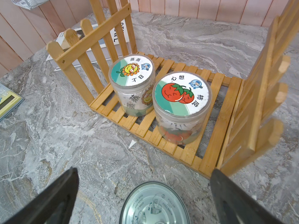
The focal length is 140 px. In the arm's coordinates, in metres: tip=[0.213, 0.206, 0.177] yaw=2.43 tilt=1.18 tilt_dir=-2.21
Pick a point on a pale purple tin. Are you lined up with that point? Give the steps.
Pale purple tin: pixel (153, 205)
Spot straight below the gripper: (157, 196)
Gap right in the image ≈ -0.006 m
Gap up in the image ≈ -0.008 m
Image right, in the arm's axes = (cos(yaw), sin(yaw)) = (cos(2.43), sin(2.43)) = (-0.757, 0.653)
Image up, in the arm's axes = (-sin(yaw), cos(yaw)) = (-0.653, -0.757)
Move = gap right * image right + gap up * image up = -0.006 * (-0.757, 0.653) + (-0.008) * (-0.653, -0.757) = (0.010, 0.002) m
Goal = tip + move = (0.213, 0.206) + (0.010, 0.002) = (0.223, 0.208) m
Distance to move = sqrt(0.010^2 + 0.002^2) = 0.010 m
Lined up (within 0.02 m)? 0.010 < 0.02, so yes
